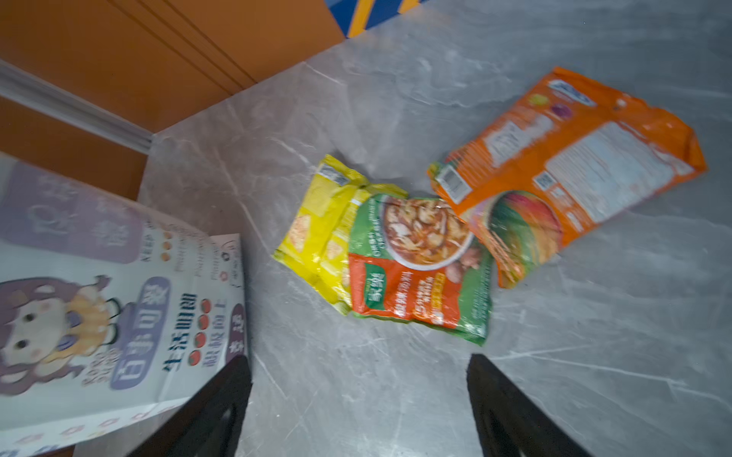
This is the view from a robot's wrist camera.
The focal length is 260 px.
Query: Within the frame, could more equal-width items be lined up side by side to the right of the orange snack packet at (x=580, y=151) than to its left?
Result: no
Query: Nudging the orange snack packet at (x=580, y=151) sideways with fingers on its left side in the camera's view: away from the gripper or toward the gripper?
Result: away from the gripper
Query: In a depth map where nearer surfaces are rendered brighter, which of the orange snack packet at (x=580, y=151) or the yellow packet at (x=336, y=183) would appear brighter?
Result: the orange snack packet
